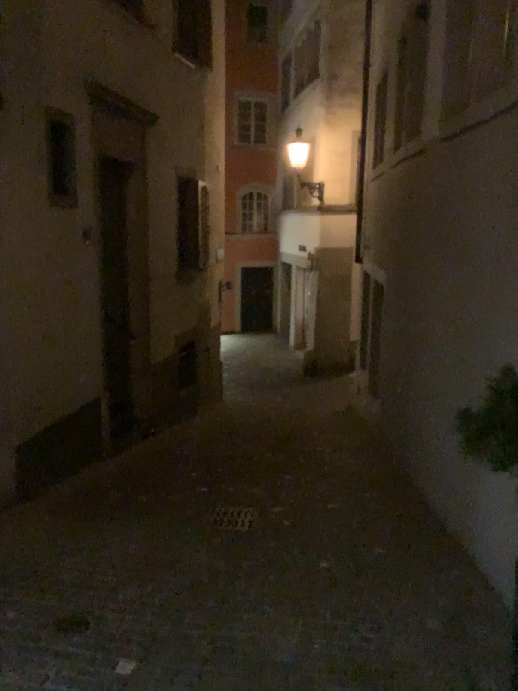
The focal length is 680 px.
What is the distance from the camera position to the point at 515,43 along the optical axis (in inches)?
144

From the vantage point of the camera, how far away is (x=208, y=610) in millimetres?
3608

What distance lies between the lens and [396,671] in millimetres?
3042

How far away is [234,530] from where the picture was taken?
486 cm

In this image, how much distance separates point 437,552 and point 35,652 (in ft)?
8.76

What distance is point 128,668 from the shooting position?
9.89ft

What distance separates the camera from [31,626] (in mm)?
3308

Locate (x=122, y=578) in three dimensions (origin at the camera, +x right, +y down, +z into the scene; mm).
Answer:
(-800, 1362, 3949)

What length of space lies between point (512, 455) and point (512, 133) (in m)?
2.47

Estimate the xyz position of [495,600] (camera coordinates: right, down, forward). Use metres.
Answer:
(1.30, 1.40, 3.73)

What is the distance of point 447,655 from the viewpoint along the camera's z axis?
319 centimetres

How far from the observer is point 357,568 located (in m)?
4.23

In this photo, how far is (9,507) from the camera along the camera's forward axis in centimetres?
495

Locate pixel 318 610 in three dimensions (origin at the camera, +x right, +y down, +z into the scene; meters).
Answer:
(0.32, 1.43, 3.65)
